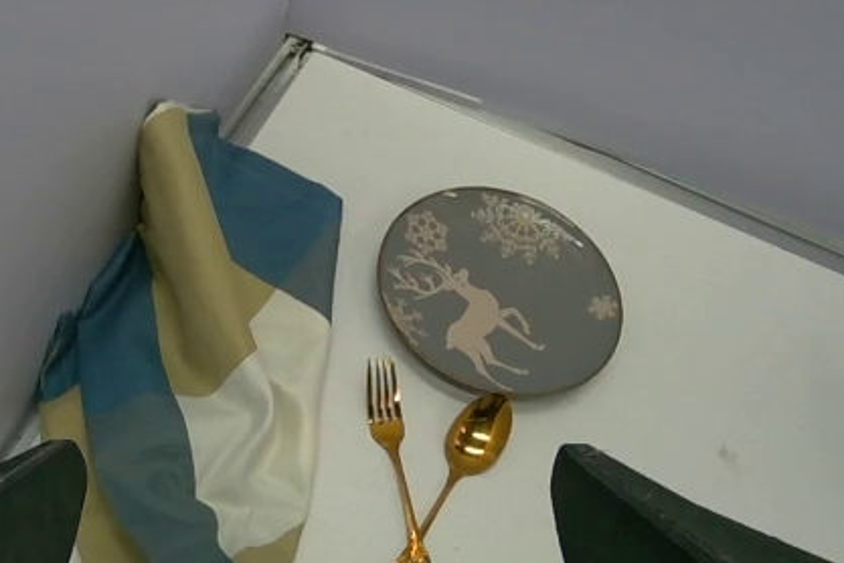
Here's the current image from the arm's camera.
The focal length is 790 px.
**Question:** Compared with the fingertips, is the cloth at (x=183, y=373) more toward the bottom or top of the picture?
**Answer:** The cloth at (x=183, y=373) is nearer the top of the picture than the fingertips.

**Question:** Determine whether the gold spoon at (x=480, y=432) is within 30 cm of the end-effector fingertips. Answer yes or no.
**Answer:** No

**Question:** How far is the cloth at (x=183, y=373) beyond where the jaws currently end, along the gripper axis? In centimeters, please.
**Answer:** For the fingertips to be even with the cloth at (x=183, y=373), the arm must advance 27.9 cm.

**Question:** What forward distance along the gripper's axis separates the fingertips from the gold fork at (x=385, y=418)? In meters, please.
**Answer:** The forward offset of the gold fork at (x=385, y=418) from the gripper's fingertips along the gripper's pointing direction is 0.266 m.

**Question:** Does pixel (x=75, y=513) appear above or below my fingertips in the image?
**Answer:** In the image, pixel (x=75, y=513) is below the fingertips.

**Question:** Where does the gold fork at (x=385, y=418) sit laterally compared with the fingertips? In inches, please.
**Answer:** I need to move sideways to line up with the gold fork at (x=385, y=418), and the move is 1.3 in right.

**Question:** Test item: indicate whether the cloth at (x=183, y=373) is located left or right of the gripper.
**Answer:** In the photo, the cloth at (x=183, y=373) is found to the left of the gripper.

